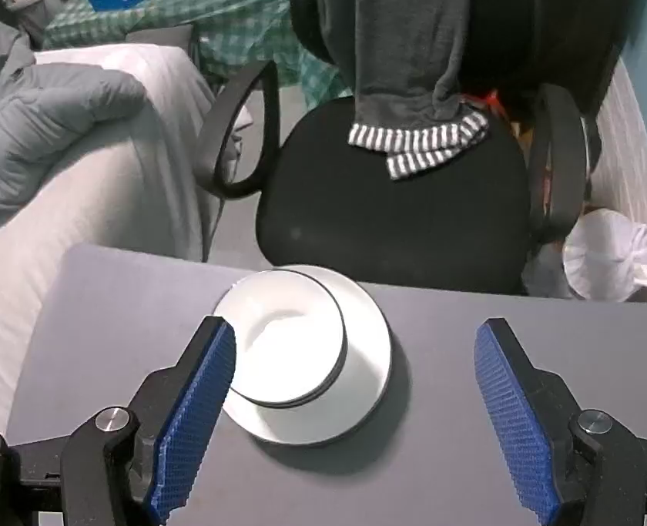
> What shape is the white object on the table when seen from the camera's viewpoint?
It is round, with a smaller circular top above a wider circular base.
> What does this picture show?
A robot gripper with blue textured pads is open over a grey table holding a white round object, with a black office chair and a bed with white and grey bedding behind it.
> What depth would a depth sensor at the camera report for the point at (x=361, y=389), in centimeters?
Close to 40.4 cm.
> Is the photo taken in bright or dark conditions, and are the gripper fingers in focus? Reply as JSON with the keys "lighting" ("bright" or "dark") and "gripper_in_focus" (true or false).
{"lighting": "bright", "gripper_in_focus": true}
